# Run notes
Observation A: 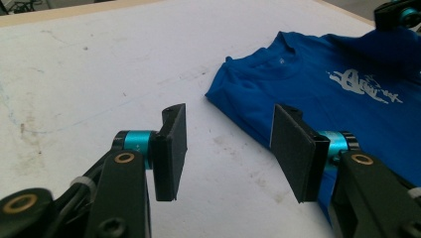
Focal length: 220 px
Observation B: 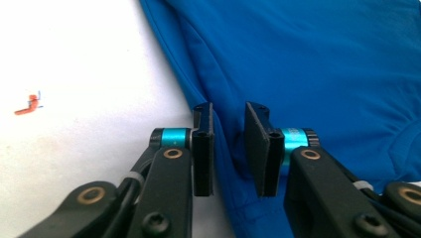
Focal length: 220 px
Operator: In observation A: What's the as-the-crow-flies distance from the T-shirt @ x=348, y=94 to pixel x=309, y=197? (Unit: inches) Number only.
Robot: 9.4
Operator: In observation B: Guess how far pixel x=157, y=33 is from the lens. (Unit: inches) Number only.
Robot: 5.0
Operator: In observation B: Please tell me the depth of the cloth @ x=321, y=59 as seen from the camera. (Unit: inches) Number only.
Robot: 6.9
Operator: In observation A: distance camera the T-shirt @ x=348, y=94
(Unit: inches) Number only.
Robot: 10.5
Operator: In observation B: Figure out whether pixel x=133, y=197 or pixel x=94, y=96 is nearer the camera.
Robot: pixel x=133, y=197
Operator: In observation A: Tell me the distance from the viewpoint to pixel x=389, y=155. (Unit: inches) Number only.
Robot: 8.2
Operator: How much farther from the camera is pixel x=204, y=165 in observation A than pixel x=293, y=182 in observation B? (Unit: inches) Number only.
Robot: 4.1
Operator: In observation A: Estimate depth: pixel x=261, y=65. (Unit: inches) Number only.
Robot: 11.4
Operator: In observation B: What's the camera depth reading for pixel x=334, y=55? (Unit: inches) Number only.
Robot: 7.2
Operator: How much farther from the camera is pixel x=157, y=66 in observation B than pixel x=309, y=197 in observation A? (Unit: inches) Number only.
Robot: 1.8
